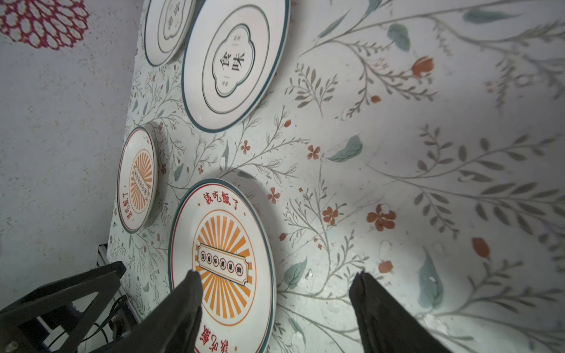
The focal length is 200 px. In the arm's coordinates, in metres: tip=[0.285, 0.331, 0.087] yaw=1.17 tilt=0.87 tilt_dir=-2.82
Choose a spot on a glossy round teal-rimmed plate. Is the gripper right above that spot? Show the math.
Glossy round teal-rimmed plate: at (218, 243)
Spot straight below the gripper: (338, 256)
Gap right in the picture ≈ -0.137 m
Gap up in the picture ≈ -0.005 m, ignoring height (the point only appears above the landing spot because of the viewpoint)
Picture right, in the arm's axes = (cos(yaw), sin(yaw)) = (cos(1.17), sin(1.17)) = (0.390, 0.921)
Picture up, in the arm's axes = (-sin(yaw), cos(yaw)) = (-0.921, 0.390)
Move = gap right × picture right + gap up × picture up = -0.137 × (0.390, 0.921) + (-0.005) × (-0.921, 0.390) = (-0.049, -0.128) m
Goal = tip + move = (0.285, 0.331) + (-0.049, -0.128) = (0.236, 0.203) m
Length of the move = √((-0.049)² + (-0.128)²) = 0.137 m
Lined up (within 0.02 m)? 0.137 ≥ 0.02, so no
